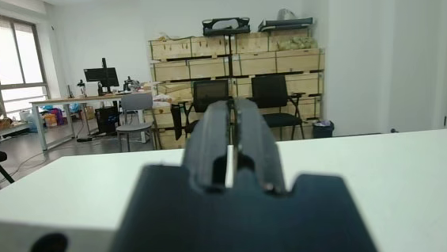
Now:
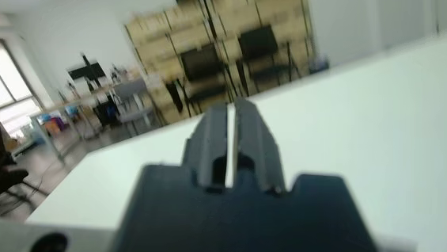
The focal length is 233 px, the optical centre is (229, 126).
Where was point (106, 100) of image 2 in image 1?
[111, 105]
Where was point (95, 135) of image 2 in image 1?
[88, 138]
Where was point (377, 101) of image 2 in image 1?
[375, 176]
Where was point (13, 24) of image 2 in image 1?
[48, 14]
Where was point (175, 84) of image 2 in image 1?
[180, 109]
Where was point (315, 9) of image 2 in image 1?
[330, 72]
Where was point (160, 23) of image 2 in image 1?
[183, 47]
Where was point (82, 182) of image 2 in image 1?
[42, 183]
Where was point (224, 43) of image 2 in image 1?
[237, 80]
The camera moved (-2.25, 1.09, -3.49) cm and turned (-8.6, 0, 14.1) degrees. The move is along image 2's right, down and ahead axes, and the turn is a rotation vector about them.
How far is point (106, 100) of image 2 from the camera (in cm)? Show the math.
Match in image 1: (111, 105)
Lens distortion: small
Corrected for the turn = (111, 105) rotated by (8.6, 0, -14.1) degrees = (103, 100)
Shift in x = 103 − 106 = -3 px, too small to triangulate
Depth by eye ≈ 337.5 cm
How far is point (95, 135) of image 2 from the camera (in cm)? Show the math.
Match in image 1: (88, 138)
Lens distortion: small
Corrected for the turn = (88, 138) rotated by (8.6, 0, -14.1) degrees = (92, 137)
Shift in x = 92 − 95 = -3 px, too small to triangulate
Depth by eye ≈ 356.9 cm
